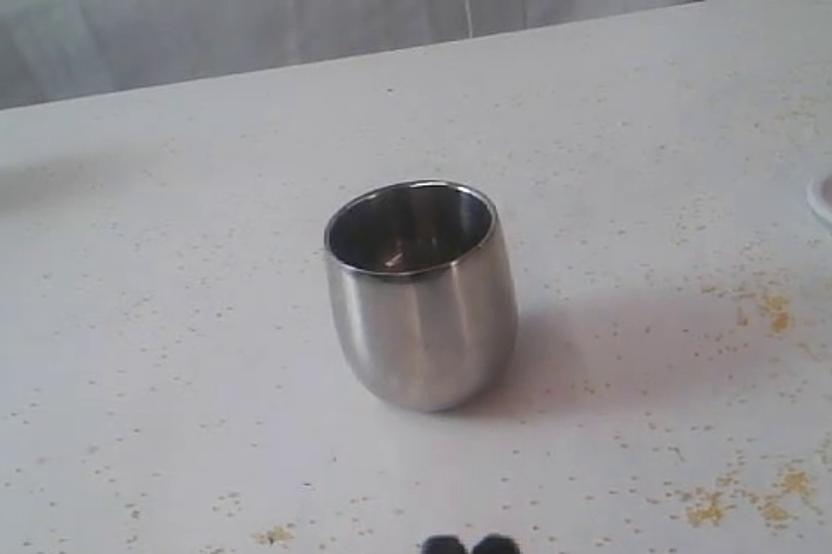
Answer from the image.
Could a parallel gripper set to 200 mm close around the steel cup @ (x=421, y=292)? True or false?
True

